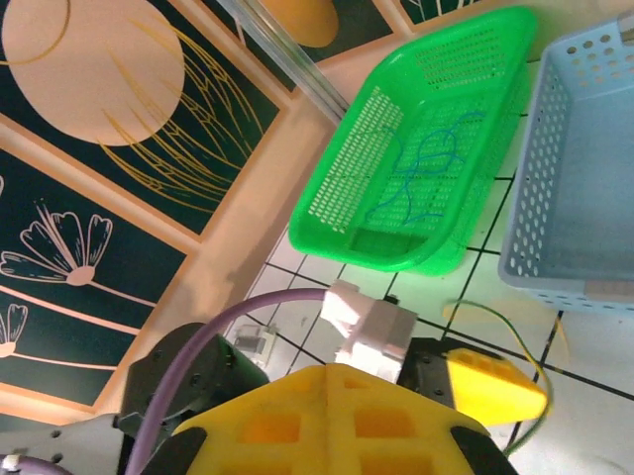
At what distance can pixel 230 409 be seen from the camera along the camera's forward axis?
0.07 meters

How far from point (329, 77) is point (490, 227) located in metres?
0.52

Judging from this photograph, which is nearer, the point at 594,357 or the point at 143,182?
the point at 594,357

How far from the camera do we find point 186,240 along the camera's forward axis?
73.4 centimetres

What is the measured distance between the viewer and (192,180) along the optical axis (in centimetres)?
72.5

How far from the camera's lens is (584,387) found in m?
0.32

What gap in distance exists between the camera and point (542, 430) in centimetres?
32.1

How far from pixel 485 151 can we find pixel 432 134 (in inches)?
8.57

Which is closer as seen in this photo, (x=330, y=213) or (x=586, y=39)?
(x=586, y=39)

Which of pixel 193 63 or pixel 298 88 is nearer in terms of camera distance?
pixel 193 63

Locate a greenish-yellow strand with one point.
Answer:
(505,322)

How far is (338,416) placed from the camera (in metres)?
0.07

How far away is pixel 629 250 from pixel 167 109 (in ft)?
2.23

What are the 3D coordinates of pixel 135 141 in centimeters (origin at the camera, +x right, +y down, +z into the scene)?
(-30.8, -17.1, 65.9)

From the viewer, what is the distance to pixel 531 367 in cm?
35.1

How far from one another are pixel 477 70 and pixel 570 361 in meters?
0.42

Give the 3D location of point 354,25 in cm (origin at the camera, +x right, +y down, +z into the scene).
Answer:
(6.3, -36.4, 65.4)

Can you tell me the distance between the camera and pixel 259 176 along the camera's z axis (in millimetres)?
801
